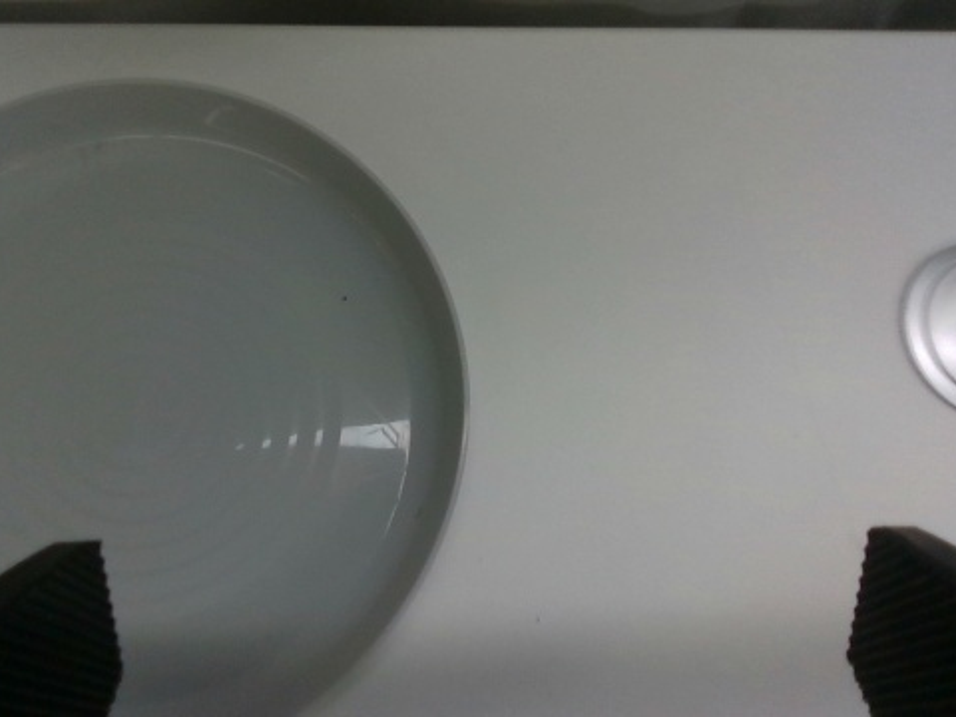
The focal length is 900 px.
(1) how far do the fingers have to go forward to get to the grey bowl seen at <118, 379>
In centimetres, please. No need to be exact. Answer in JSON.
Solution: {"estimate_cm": 14}
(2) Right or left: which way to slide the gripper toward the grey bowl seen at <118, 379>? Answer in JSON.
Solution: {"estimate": "left"}
